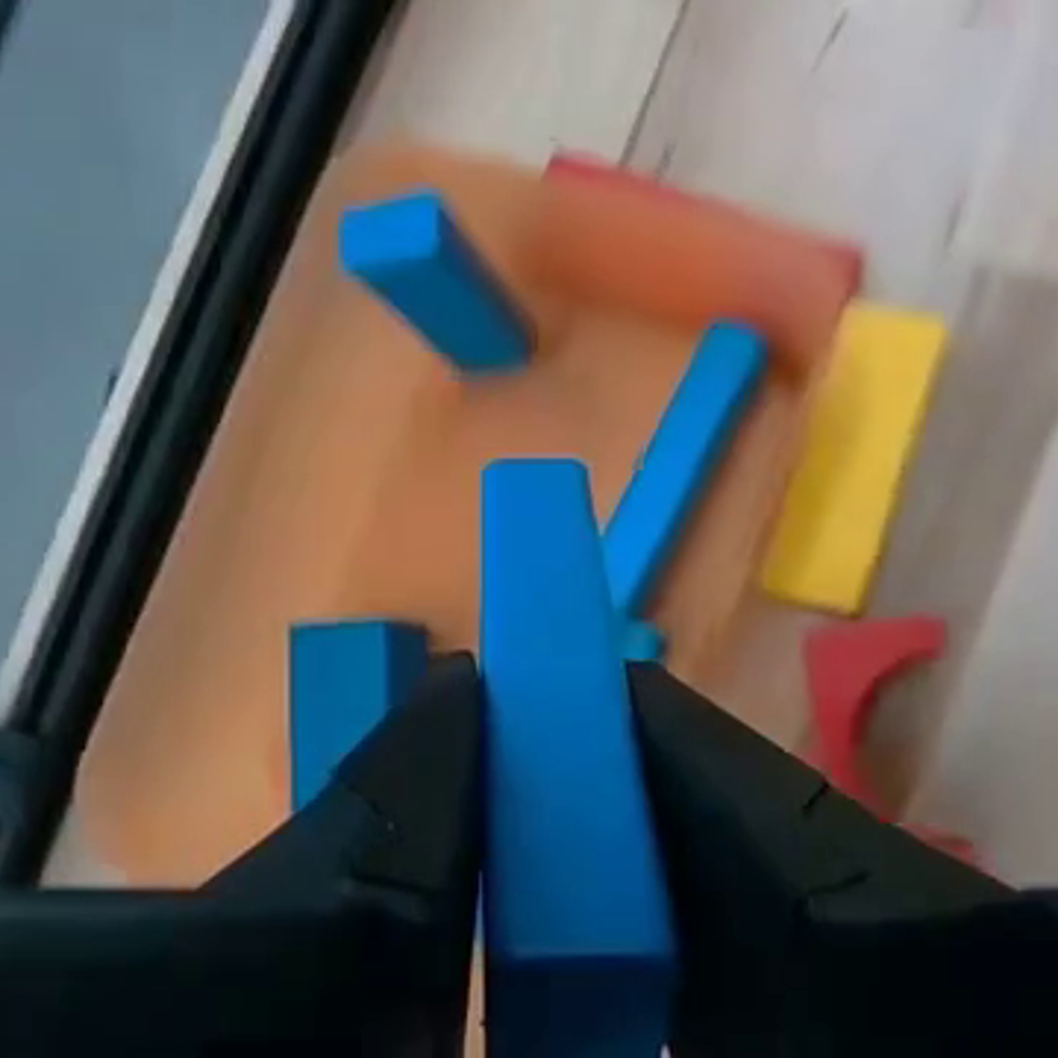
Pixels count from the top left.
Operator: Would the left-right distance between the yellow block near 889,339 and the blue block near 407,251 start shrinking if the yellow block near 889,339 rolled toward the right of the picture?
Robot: No.
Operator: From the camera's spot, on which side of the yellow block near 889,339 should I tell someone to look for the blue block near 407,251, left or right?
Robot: Left.
